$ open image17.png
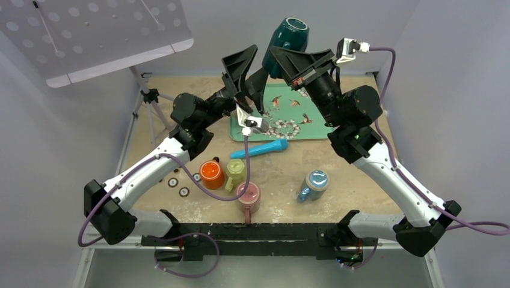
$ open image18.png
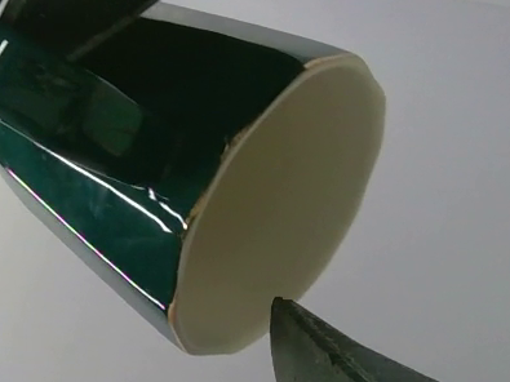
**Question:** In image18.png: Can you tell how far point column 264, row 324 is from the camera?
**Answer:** I'd estimate 17.0 centimeters.

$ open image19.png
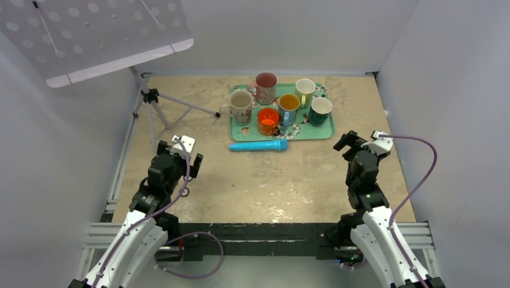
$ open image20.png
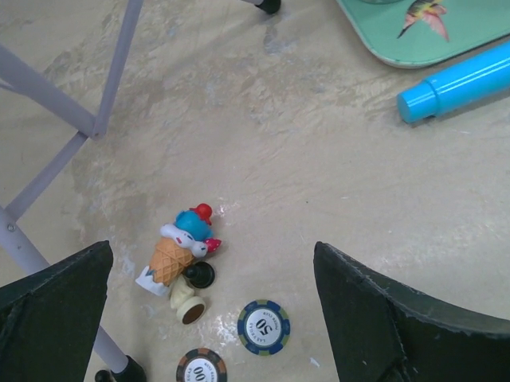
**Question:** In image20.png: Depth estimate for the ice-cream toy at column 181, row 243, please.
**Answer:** It's roughly 25.1 centimeters from the lens.

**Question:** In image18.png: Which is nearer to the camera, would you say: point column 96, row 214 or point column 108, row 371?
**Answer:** The nearer one is point column 96, row 214.

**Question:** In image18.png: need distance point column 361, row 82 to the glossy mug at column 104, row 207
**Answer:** It comes to 7.1 centimeters.

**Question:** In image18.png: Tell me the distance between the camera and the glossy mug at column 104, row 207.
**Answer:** That's 11.4 centimeters.

